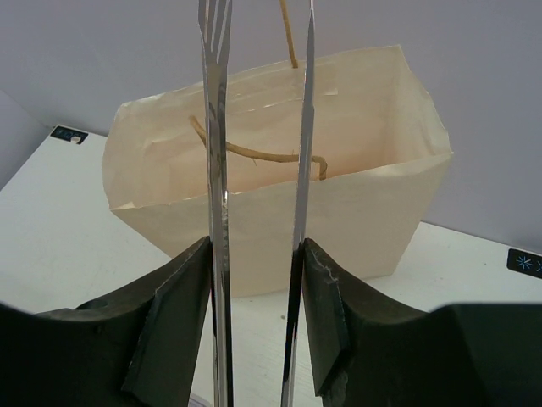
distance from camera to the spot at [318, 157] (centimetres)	40
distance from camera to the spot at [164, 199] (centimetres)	36
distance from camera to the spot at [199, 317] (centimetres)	12
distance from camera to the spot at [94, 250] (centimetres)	62
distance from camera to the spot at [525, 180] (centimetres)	38
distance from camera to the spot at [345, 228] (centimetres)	31
